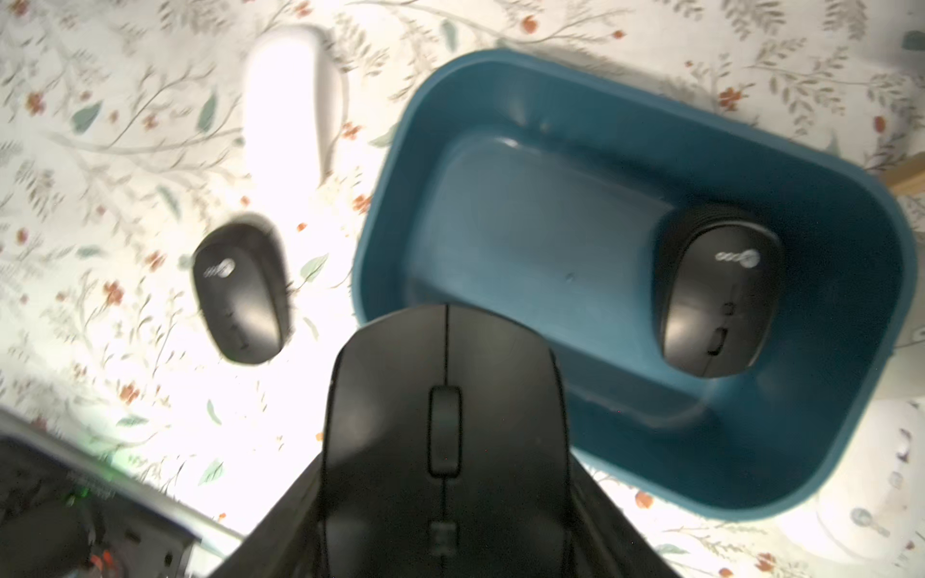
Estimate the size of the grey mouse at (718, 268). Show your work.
Actual size ≈ 9.2 cm
Edges: (712, 377), (723, 205)
Size in pixels = sqrt((723 - 712)^2 + (377 - 205)^2) = 172 px
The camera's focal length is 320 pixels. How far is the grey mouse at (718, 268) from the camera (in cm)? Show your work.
Depth = focal length * actual size / size in pixels = 320 * 9.2 / 172 = 17.1 cm
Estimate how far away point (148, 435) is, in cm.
26.3
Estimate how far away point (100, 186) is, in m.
0.263
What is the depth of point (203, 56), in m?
0.249
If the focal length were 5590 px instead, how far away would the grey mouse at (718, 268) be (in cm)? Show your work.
Depth = focal length * actual size / size in pixels = 5590 * 9.2 / 172 = 299.0 cm
